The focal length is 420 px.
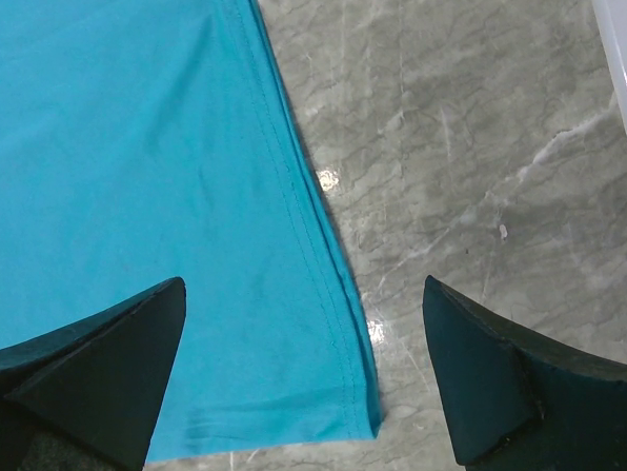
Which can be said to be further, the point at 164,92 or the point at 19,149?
the point at 19,149

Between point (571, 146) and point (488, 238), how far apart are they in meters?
0.061

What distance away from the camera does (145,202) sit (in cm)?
28.1

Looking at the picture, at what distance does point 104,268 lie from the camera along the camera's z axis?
29.8 cm

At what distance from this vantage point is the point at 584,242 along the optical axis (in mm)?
210

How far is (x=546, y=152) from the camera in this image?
0.210m

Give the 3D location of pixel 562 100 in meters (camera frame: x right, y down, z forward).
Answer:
(0.125, -0.067, 0.205)

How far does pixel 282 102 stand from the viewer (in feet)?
0.802

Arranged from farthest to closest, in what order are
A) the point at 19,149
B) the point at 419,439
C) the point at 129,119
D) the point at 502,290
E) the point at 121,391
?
the point at 19,149 > the point at 129,119 > the point at 419,439 > the point at 502,290 > the point at 121,391

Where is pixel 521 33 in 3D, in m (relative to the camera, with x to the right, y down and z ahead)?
(0.105, -0.102, 0.207)

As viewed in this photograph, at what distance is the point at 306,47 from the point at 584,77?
14.5cm

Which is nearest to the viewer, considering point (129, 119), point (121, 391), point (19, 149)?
point (121, 391)

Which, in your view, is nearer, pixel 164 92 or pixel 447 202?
pixel 447 202

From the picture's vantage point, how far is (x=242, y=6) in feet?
0.802

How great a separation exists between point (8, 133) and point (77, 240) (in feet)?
0.320

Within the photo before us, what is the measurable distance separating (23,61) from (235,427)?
0.983 ft

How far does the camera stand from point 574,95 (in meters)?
0.203

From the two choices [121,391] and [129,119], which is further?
[129,119]

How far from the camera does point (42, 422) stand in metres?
0.073

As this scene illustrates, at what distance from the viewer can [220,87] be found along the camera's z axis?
256 mm

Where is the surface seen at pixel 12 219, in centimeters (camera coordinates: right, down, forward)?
(-23.3, -1.2, 31.8)

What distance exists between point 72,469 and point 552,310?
222 millimetres

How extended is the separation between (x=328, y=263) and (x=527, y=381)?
0.177m
